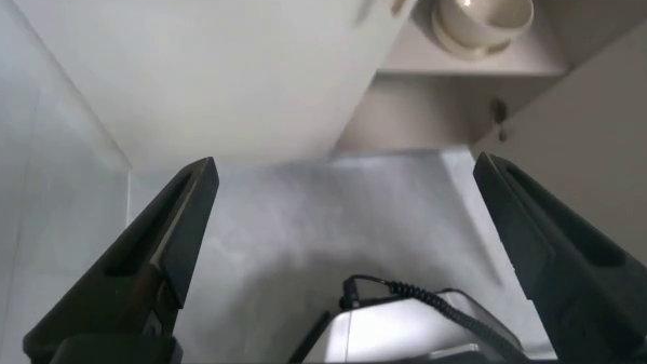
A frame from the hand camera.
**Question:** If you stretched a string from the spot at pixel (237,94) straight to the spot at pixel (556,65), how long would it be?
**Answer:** 56.5 cm

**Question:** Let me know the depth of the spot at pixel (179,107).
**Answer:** 51.1 cm

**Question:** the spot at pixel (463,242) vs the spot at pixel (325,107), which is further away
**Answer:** the spot at pixel (463,242)

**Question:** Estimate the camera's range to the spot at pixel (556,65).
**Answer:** 62.6 cm

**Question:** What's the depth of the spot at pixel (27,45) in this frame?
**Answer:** 35.8 cm

